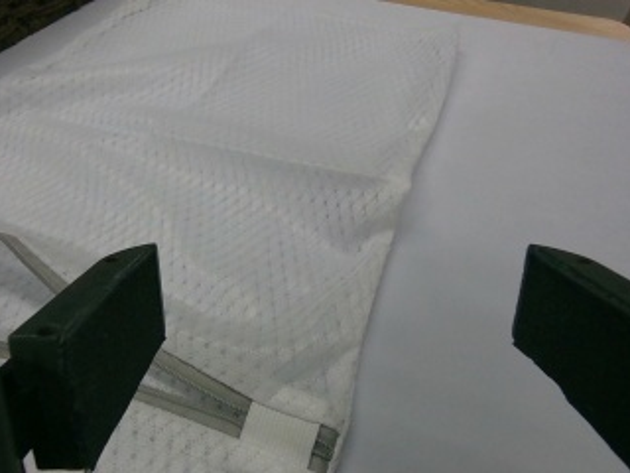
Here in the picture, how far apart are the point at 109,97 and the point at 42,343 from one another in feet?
0.803

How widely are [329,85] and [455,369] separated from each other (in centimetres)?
19.7

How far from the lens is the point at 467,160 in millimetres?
237

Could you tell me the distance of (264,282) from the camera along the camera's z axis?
0.595 feet

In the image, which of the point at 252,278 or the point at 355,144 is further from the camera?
the point at 355,144

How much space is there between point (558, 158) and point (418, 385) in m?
0.160

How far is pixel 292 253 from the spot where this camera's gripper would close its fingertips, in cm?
8.1

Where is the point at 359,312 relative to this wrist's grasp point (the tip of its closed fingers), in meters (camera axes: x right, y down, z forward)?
(0.013, 0.022, 0.060)

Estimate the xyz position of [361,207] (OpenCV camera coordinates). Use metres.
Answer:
(0.022, -0.013, 0.203)

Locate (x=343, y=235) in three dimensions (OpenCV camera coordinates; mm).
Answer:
(13, 0, 199)

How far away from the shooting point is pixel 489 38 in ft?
1.085

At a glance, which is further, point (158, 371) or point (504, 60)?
point (504, 60)

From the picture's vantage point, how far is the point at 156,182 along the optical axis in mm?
217

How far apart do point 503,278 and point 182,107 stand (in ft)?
0.669

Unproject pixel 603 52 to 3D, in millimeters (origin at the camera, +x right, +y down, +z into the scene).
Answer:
(212, -135, 320)

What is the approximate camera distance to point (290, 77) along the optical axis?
0.286 metres

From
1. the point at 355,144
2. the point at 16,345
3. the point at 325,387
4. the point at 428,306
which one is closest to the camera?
the point at 16,345

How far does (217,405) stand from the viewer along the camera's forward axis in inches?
5.79

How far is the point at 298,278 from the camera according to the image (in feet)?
0.601

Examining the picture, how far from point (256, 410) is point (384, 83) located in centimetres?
22.2

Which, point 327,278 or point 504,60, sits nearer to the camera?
point 327,278

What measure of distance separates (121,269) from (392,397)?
110 millimetres

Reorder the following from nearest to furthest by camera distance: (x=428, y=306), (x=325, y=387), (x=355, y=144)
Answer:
1. (x=325, y=387)
2. (x=428, y=306)
3. (x=355, y=144)

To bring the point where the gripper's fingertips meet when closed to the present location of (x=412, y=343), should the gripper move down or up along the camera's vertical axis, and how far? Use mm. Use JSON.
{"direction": "down", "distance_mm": 33}

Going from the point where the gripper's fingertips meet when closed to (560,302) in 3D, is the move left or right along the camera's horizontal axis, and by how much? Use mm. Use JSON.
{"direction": "right", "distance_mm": 44}

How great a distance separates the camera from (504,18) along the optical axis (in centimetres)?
38.8

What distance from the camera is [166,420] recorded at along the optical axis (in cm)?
14.3
